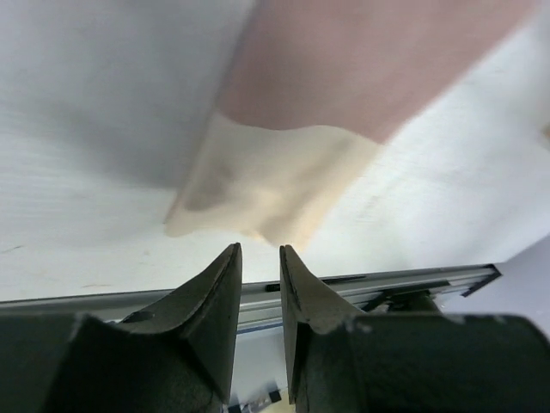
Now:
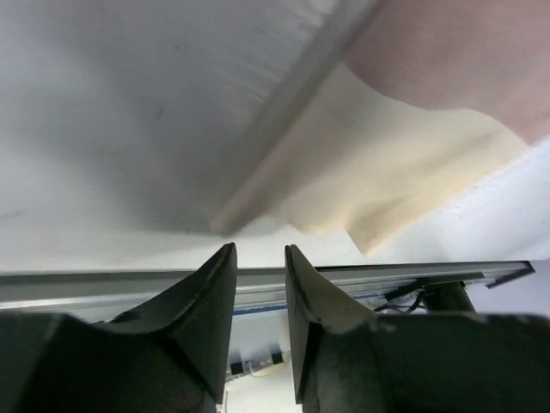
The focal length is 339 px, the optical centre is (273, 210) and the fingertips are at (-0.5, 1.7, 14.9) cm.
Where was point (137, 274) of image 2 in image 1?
[111, 297]
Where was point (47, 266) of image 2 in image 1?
[39, 291]
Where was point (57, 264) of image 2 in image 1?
[46, 289]
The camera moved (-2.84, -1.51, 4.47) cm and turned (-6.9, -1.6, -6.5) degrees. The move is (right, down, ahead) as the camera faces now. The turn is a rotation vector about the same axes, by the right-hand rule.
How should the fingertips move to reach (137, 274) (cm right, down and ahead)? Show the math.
Same point in image 1: (111, 297)
Lens distortion: small
Without the rotation = (111, 297) rotated by (6.9, 1.6, 6.5) degrees = (119, 236)
Parallax in y = 236 - 274 = -38 px
Pixels from centre = 236 - 210 = 26 px
Depth = (focal length * move down - pixels from centre * move ahead) / parallax = (339 * (-1.51) - 26 * 4.47) / (-38) = (-511.89 - 116.22) / (-38) = -628.11 / (-38) = 16.5 cm
Right of the camera = (x - centre x) * depth / focal length = (137 - 273) * 16.5 / 339 = -6.6 cm
Down from the camera = (y - centre y) * depth / focal length = (274 - 210) * 16.5 / 339 = 3.1 cm
From the fingertips = (right, down, depth) - fingertips = (-6.6, 3.1, 16.5) - (-0.5, 1.7, 14.9) = (-6.1, 1.4, 1.6) cm
Between the fingers? no
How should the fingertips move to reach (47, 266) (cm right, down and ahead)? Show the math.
Same point in image 1: (39, 291)
Lens distortion: small
Without the rotation = (39, 291) rotated by (6.9, 1.6, 6.5) degrees = (51, 223)
Parallax in y = 223 - 266 = -43 px
Pixels from centre = 223 - 210 = 13 px
Depth = (focal length * move down - pixels from centre * move ahead) / parallax = (339 * (-1.51) - 13 * 4.47) / (-43) = (-511.89 - 58.11) / (-43) = -570 / (-43) = 13.3 cm
Right of the camera = (x - centre x) * depth / focal length = (47 - 273) * 13.3 / 339 = -8.9 cm
Down from the camera = (y - centre y) * depth / focal length = (266 - 210) * 13.3 / 339 = 2.2 cm
From the fingertips = (right, down, depth) - fingertips = (-8.9, 2.2, 13.3) - (-0.5, 1.7, 14.9) = (-8.4, 0.5, -1.6) cm
Between the fingers? no
